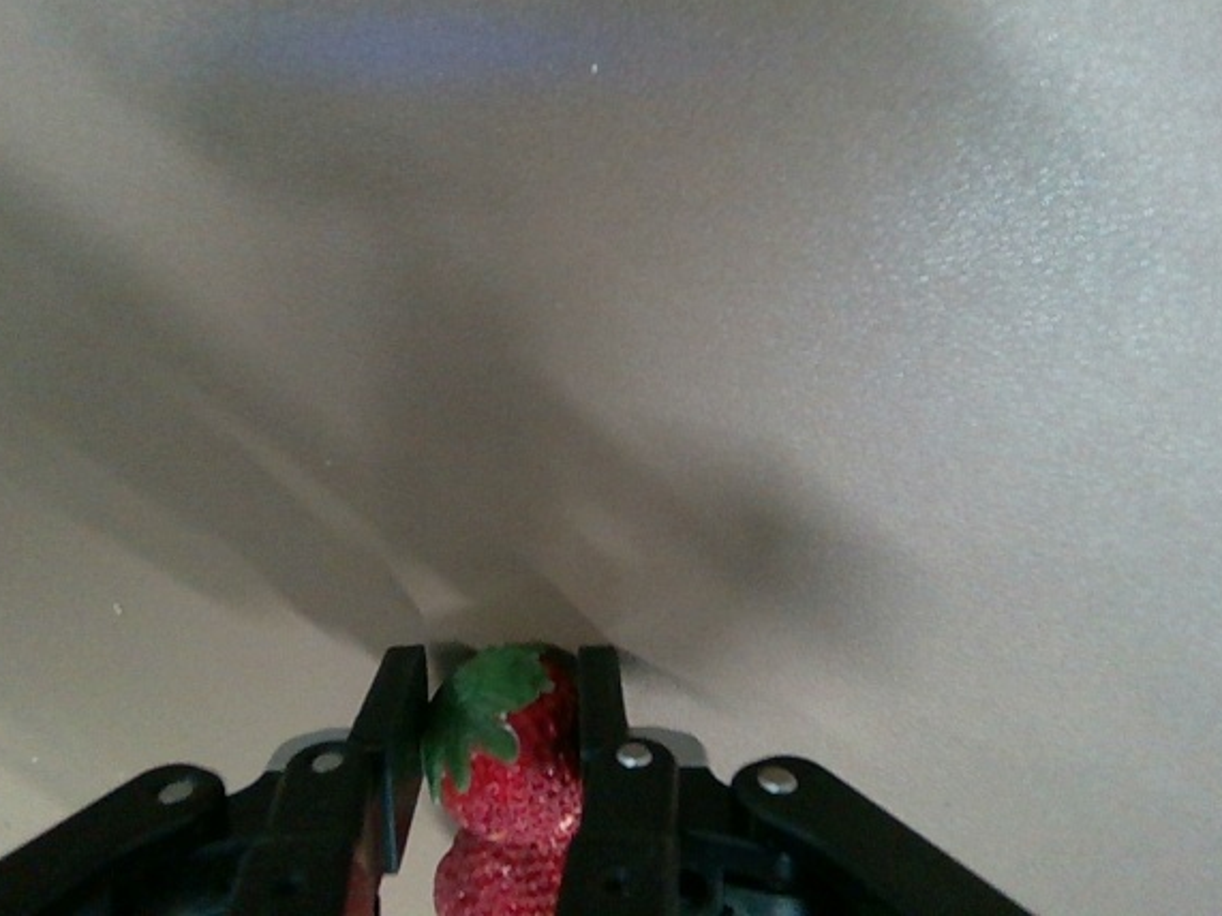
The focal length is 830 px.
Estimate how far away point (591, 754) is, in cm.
12.4
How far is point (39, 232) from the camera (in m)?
0.148
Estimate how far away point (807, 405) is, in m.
0.132
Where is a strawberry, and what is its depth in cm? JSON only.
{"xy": [501, 743], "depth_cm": 14.1}
